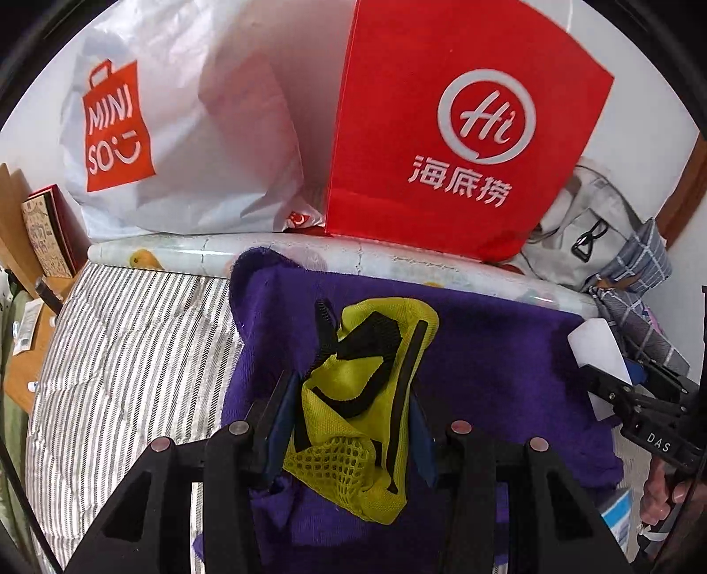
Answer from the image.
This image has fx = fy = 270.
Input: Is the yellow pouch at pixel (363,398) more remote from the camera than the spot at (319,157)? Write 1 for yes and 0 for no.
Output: 0
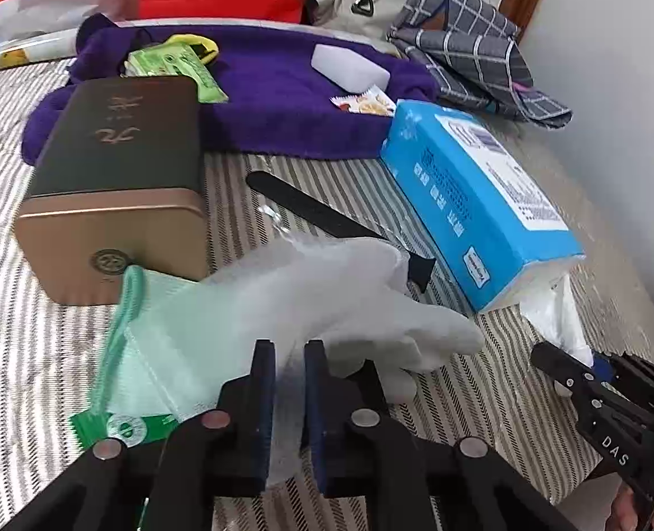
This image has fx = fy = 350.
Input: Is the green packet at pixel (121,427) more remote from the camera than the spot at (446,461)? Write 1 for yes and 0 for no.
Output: 1
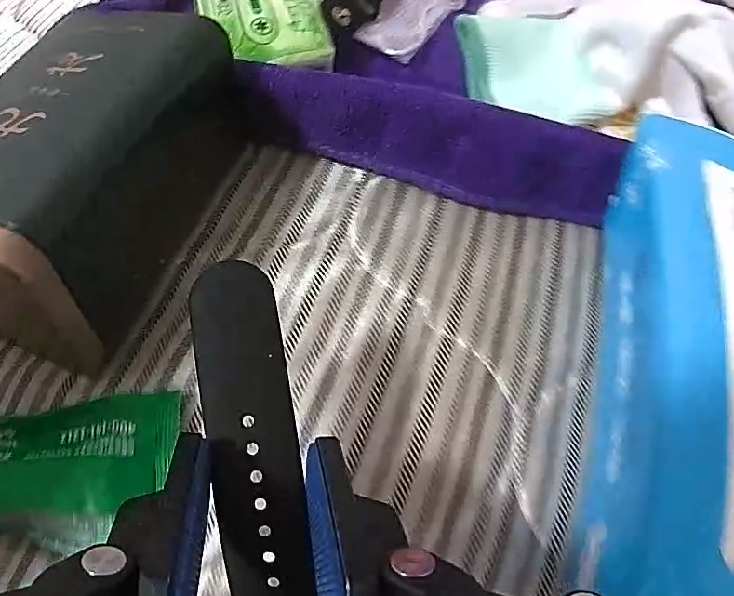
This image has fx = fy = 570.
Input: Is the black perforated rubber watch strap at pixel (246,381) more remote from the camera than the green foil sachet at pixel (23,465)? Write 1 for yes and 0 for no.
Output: 0
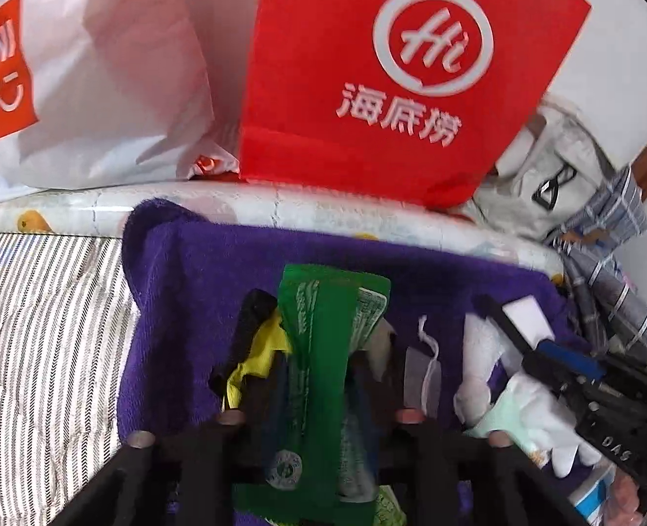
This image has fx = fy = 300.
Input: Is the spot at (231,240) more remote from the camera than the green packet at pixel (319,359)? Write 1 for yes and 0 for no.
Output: 1
